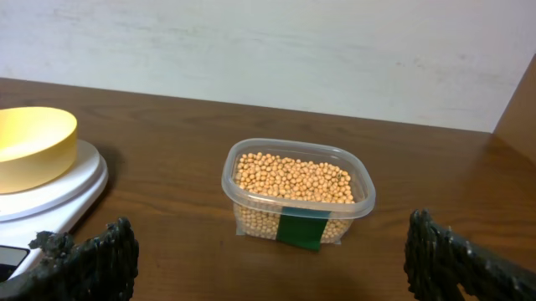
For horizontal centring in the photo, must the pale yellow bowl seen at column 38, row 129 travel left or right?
right
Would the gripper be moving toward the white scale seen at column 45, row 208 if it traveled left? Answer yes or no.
yes
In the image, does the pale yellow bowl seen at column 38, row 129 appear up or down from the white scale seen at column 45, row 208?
up
